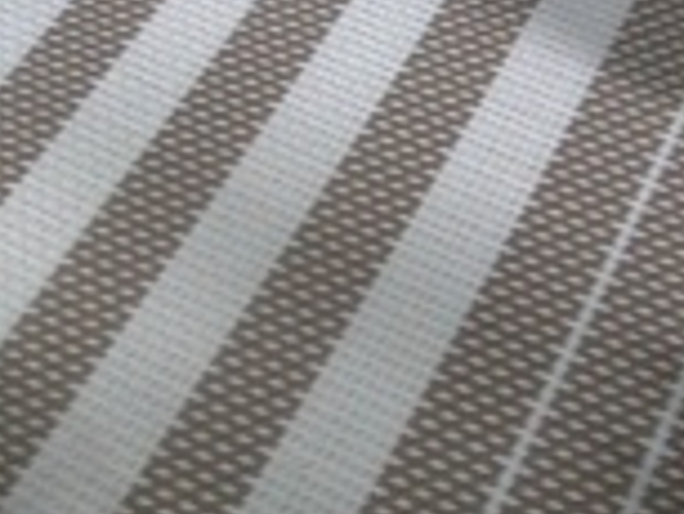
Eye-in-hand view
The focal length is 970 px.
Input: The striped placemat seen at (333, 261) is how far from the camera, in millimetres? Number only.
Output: 118
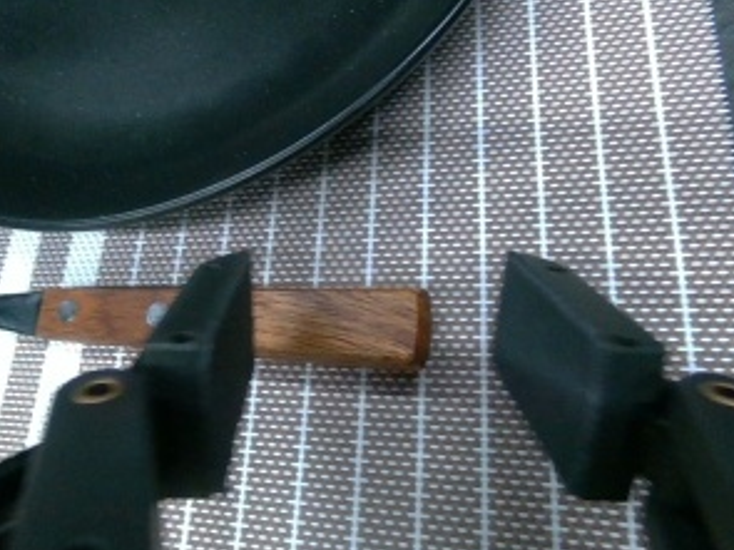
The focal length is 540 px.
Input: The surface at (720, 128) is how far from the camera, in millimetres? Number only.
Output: 121
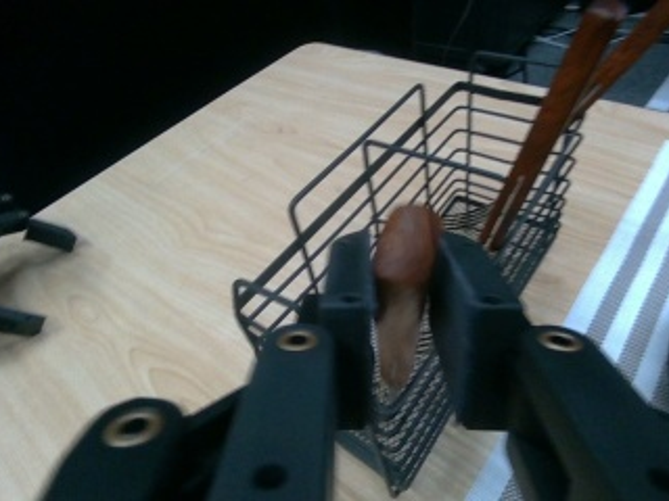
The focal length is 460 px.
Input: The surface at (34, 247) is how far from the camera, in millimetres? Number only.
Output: 461
